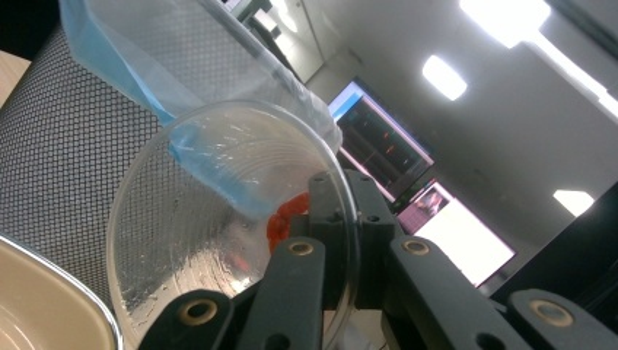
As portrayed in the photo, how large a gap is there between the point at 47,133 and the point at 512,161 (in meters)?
3.46

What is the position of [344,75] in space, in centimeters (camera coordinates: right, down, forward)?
(44.6, -121.5, 380.4)

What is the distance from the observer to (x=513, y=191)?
10.492 feet

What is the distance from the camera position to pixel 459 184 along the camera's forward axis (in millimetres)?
3693

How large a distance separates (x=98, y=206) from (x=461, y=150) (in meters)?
3.70

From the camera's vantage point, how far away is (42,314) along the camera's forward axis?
0.469 feet

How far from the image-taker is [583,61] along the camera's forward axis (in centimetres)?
153.5

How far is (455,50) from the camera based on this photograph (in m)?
2.53

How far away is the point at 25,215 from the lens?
21.0cm

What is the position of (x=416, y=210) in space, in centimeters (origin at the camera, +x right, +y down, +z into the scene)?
(62.0, 19.8, 180.7)

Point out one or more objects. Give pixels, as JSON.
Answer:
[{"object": "red scrap", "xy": [282, 215]}, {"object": "clear plastic cup", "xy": [220, 235]}]

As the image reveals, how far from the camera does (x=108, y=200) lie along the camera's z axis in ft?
0.68

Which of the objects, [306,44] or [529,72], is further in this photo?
[306,44]

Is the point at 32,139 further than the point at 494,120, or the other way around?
the point at 494,120

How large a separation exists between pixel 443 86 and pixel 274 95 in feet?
9.98

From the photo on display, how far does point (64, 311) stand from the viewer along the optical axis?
0.14m

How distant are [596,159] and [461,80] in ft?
3.77

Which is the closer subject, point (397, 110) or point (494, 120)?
point (494, 120)
